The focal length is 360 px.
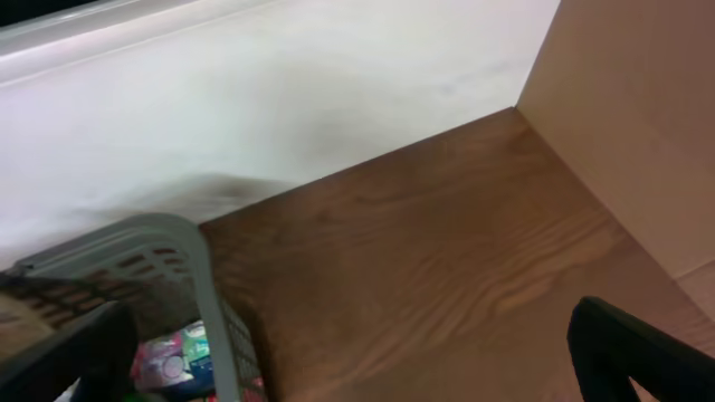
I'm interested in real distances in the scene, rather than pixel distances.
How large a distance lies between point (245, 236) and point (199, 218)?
0.094 meters

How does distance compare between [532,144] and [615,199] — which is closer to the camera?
[615,199]

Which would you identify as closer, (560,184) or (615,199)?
(615,199)

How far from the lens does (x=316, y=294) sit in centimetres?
59.3

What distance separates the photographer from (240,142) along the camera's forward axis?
0.555 meters

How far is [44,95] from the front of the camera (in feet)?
1.269

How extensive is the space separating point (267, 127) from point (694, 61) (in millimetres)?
540

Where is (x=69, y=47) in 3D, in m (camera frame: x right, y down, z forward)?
(-0.283, -0.151, 0.357)

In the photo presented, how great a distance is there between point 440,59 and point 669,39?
278mm

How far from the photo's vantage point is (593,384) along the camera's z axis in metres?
0.084

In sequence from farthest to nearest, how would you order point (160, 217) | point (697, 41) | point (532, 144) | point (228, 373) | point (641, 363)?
point (532, 144)
point (697, 41)
point (160, 217)
point (228, 373)
point (641, 363)

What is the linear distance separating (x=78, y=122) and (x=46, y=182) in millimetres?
119

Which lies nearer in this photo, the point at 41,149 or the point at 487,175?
the point at 41,149

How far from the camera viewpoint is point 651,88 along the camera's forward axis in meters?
0.466

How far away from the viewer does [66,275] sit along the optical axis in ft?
1.189

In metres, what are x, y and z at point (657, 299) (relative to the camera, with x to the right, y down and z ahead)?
(0.455, 0.150, 0.538)

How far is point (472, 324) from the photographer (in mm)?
548

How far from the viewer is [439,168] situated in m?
0.699

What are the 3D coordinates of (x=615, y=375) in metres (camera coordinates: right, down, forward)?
(0.058, 0.039, 0.080)

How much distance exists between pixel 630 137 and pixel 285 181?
0.557m

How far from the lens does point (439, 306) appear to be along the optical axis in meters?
0.566

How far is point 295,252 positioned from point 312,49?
1.101 feet

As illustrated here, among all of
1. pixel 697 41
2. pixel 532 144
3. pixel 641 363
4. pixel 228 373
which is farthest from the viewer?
pixel 532 144
